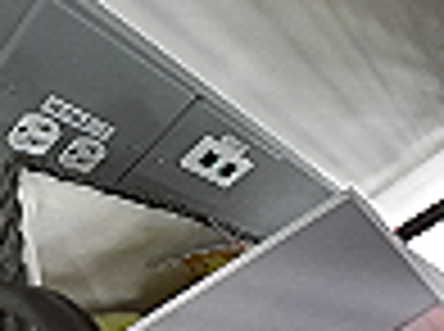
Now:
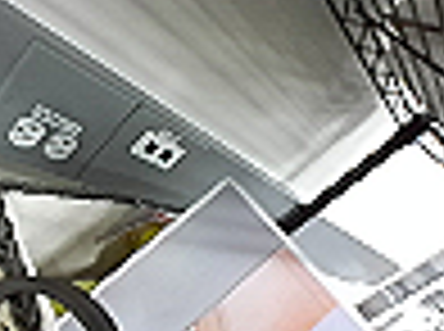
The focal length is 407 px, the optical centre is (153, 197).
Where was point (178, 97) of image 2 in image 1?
[246, 91]
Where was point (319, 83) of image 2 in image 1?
[432, 76]
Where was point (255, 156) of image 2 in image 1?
[333, 170]
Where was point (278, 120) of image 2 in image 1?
[370, 124]
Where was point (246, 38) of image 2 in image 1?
[349, 8]
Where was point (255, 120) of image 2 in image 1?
[342, 123]
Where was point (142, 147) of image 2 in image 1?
[197, 158]
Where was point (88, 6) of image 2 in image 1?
out of view
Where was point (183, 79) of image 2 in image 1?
[255, 64]
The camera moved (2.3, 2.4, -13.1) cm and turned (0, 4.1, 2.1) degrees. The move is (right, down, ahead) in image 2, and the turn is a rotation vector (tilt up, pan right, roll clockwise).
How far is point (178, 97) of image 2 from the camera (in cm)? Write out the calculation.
In image 1: (246, 91)
Lens distortion: small
Without the rotation = (246, 91) rotated by (0, -4.1, -2.1) degrees = (212, 90)
Disparity in x = 212 - 178 = 34 px
Pixels from centre = 212 - 153 = 59 px
Depth = (focal length * move right - pixels from centre * move ahead) / disparity = (407 * 2.3 - 59 * (-13.1)) / 34 = (936.1 - (-772.9)) / 34 = 1709 / 34 = 50.3 cm
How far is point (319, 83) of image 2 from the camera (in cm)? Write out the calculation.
In image 1: (432, 76)
Lens distortion: small
Without the rotation = (432, 76) rotated by (0, -4.1, -2.1) degrees = (387, 72)
Disparity in x = 387 - 319 = 68 px
Pixels from centre = 387 - 153 = 234 px
Depth = (focal length * move right - pixels from centre * move ahead) / disparity = (407 * 2.3 - 234 * (-13.1)) / 68 = (936.1 - (-3065.4)) / 68 = 4001.5 / 68 = 58.8 cm
